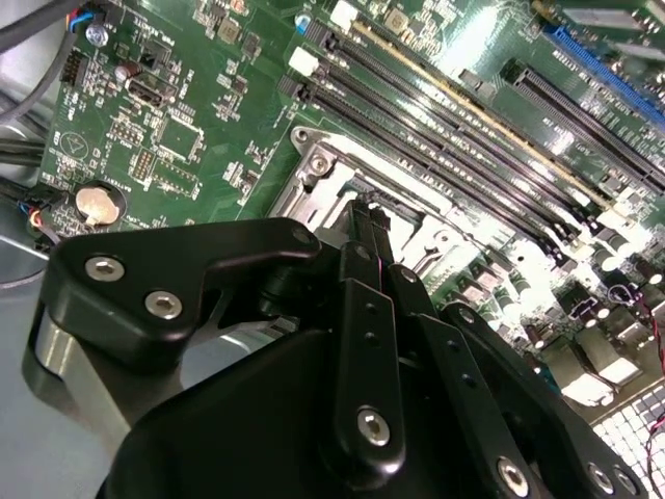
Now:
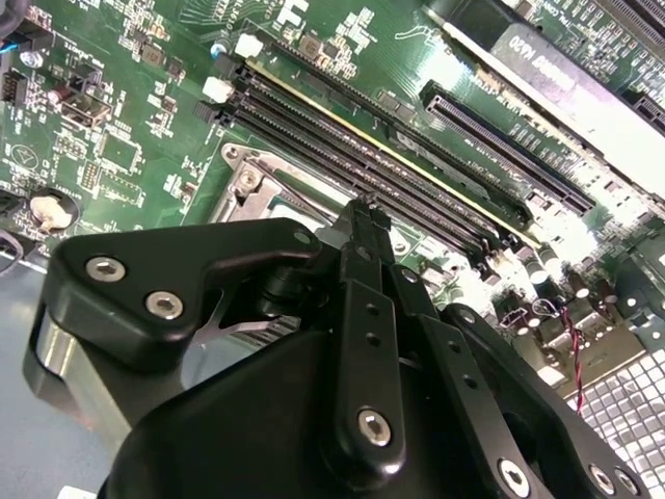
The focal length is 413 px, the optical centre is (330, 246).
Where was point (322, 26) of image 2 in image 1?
[409, 0]
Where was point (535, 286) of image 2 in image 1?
[603, 275]
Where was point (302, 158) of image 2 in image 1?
[377, 140]
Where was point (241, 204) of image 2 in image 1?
[309, 191]
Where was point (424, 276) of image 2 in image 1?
[490, 267]
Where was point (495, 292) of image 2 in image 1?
[559, 284]
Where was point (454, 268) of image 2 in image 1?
[520, 259]
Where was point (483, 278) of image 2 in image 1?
[559, 264]
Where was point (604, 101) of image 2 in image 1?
out of view
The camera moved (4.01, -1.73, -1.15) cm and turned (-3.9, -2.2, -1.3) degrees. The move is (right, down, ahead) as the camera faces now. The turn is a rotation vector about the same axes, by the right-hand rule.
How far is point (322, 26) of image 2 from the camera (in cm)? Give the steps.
Same point in image 1: (409, 0)
Lens distortion: small
Corrected for the turn = (409, 0) rotated by (3.9, 2.2, 1.3) degrees = (436, -40)
Parallax in x = 436 - 322 = 114 px
Pixels from centre = 436 - 330 = 106 px
Depth = (focal length * move right - pixels from centre * move ahead) / parallax = (413 * 4.01 - 106 * (-1.15)) / 114 = (1656.13 - (-121.9)) / 114 = 1778.03 / 114 = 15.6 cm
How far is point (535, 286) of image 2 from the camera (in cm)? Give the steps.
Same point in image 1: (603, 275)
Lens distortion: small
Corrected for the turn = (603, 275) rotated by (3.9, 2.2, 1.3) degrees = (625, 254)
Parallax in x = 625 - 535 = 90 px
Pixels from centre = 625 - 330 = 295 px
Depth = (focal length * move right - pixels from centre * move ahead) / parallax = (413 * 4.01 - 295 * (-1.15)) / 90 = (1656.13 - (-339.25)) / 90 = 1995.38 / 90 = 22.2 cm
